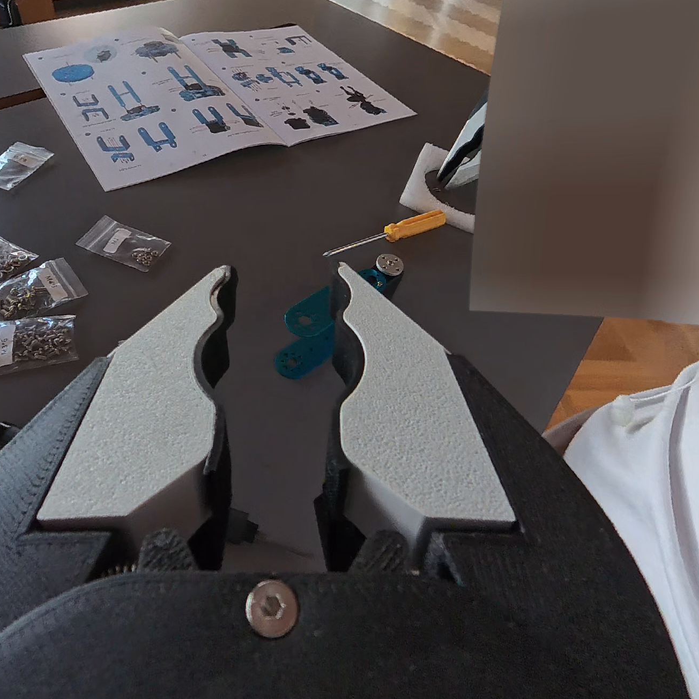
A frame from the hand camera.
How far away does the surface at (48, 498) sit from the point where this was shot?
2.5 inches
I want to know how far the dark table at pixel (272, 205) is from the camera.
15.8 inches
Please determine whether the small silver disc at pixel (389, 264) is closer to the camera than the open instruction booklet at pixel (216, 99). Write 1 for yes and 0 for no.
1
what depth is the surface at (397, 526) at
2.8 inches
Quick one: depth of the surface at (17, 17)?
44.2 inches
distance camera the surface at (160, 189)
14.8 inches
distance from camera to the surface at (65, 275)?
11.6 inches
